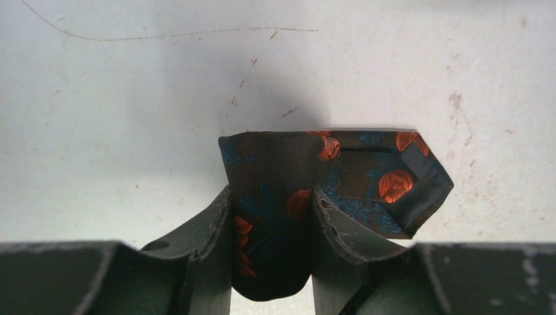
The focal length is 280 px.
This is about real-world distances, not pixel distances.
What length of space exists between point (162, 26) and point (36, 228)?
0.143m

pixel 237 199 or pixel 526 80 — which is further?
pixel 526 80

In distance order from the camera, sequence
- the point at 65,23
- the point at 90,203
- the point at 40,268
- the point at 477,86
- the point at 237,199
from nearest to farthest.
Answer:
the point at 40,268 → the point at 237,199 → the point at 65,23 → the point at 90,203 → the point at 477,86

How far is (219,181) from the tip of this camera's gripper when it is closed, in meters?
0.050

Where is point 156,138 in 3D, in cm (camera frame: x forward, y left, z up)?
(17.1, 7.5, 1.2)

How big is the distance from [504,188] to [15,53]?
0.342 meters

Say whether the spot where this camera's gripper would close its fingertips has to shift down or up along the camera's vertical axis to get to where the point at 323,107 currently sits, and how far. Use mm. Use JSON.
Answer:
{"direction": "up", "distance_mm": 51}

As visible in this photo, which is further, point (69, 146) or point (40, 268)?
point (69, 146)

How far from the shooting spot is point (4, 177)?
0.161 meters

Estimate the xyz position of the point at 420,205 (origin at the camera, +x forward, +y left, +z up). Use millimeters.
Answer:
(201, -101, -34)

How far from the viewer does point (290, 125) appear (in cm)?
18.4

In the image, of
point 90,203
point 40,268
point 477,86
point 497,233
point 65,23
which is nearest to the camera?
point 40,268

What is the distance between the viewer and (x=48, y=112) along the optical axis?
15.8 centimetres

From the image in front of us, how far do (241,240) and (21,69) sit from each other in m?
0.154

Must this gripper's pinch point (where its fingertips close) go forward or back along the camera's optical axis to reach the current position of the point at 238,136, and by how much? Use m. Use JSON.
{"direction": "back", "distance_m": 0.033}

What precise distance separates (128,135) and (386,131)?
6.45 inches

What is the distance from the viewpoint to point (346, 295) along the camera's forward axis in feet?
0.203

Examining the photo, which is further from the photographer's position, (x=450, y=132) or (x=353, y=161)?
(x=450, y=132)

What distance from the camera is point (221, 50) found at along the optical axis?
16.7cm

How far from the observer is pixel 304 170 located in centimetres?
11.9

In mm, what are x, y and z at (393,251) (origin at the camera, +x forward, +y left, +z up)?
(69, -28, -23)

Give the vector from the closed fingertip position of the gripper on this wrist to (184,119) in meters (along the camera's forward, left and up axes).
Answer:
(0.022, 0.056, 0.041)

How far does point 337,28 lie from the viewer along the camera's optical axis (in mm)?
176

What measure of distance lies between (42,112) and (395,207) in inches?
8.83

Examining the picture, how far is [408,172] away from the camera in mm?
193

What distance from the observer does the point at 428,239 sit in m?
0.223

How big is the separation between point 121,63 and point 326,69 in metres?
0.122
